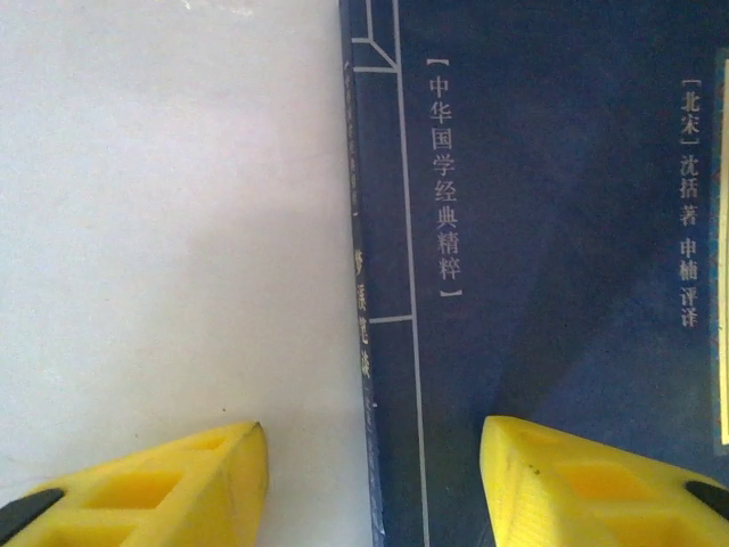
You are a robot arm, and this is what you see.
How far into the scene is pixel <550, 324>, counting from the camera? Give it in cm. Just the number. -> 10.1
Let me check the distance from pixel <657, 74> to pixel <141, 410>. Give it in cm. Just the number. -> 13.5
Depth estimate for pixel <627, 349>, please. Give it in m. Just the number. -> 0.105
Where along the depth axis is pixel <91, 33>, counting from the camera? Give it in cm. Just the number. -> 8.3
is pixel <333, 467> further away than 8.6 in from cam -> No.
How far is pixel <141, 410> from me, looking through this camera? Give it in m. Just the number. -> 0.087
